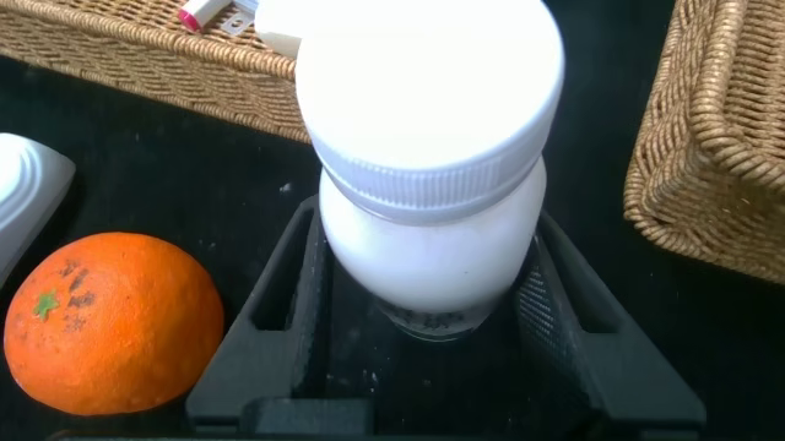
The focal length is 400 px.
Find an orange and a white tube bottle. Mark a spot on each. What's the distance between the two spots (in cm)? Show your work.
Orange: pixel (113, 336), depth ≈ 13.8 cm
White tube bottle: pixel (429, 75), depth ≈ 5.4 cm
Gap across the image ≈ 11.8 cm
Depth gap = 13.8 - 5.4 = 8.4 cm
Total distance = √(gap across the image² + depth gap²) = √(11.8² + 8.4²) = 14.5 cm
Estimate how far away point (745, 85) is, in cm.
19.9
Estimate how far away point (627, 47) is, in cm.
22.4
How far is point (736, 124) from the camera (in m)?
0.194
